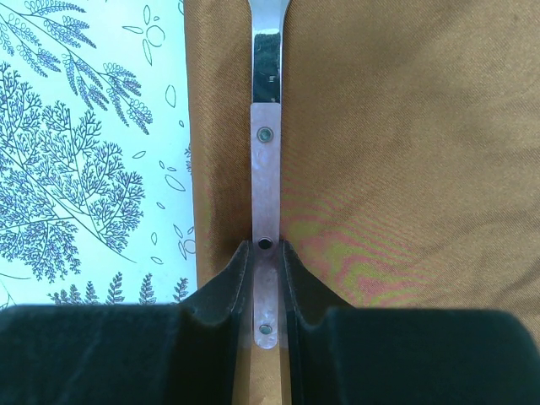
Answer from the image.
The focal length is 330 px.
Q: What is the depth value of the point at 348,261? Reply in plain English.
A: The camera is 14.9 centimetres from the point at 348,261.
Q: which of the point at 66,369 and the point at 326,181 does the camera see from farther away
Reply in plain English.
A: The farther one is the point at 326,181.
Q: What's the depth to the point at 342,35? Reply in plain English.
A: 12.2 centimetres, roughly.
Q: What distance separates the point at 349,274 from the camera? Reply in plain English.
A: The point at 349,274 sits about 15.1 centimetres away.
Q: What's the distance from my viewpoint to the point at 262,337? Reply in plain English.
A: About 16.0 centimetres.
